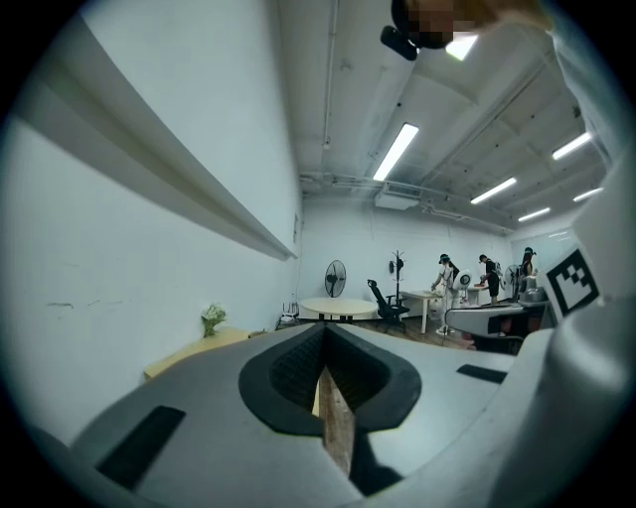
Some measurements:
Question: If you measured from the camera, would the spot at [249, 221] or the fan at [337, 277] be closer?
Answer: spot at [249, 221]

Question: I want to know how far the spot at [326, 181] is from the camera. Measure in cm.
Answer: 301.0

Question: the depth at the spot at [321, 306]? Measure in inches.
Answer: 68.1

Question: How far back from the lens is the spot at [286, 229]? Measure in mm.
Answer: 2023

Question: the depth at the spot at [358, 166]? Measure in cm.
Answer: 264.3

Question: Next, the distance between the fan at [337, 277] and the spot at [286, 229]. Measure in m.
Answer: 1.616

